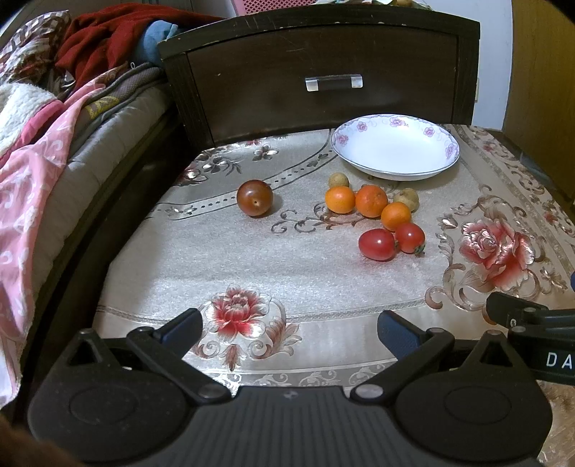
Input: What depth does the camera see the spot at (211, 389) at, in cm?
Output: 6.1 cm.
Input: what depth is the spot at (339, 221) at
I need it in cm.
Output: 28.7 cm.
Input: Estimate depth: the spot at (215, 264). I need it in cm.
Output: 26.8 cm.
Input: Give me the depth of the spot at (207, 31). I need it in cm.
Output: 29.6 cm.
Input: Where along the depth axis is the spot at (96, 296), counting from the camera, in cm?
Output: 22.8 cm.
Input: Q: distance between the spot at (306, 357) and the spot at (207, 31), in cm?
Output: 45.2 cm.
